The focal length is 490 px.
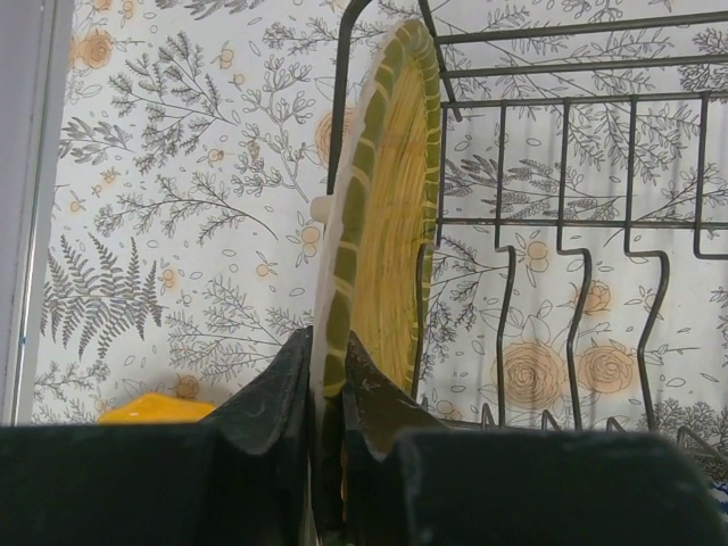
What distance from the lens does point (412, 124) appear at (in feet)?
0.58

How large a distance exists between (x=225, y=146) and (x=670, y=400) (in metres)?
0.31

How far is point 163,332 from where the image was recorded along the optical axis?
0.36 metres

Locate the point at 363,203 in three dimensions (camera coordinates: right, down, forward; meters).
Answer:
(0.000, -0.015, 0.104)

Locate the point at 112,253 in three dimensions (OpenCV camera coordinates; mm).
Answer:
(-197, -16, 369)

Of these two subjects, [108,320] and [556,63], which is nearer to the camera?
[556,63]

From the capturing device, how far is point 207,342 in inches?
13.61

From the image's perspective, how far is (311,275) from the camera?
0.32 metres

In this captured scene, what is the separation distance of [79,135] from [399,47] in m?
0.35

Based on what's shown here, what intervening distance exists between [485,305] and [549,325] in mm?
37

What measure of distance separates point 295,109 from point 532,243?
0.17m

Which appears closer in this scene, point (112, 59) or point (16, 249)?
point (112, 59)

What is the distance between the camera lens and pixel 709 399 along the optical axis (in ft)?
0.86

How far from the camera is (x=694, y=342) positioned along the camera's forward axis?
26.3 cm

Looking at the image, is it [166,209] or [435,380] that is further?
[166,209]

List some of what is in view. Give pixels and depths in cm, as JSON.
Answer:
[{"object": "green-rimmed plate", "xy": [382, 216], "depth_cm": 17.1}, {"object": "worktop", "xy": [180, 171], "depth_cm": 35.0}, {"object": "yellow plate", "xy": [155, 407], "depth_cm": 33.7}, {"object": "dish rack", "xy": [633, 171], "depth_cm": 27.0}]

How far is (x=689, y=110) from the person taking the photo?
263 mm

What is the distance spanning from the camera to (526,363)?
0.29 meters
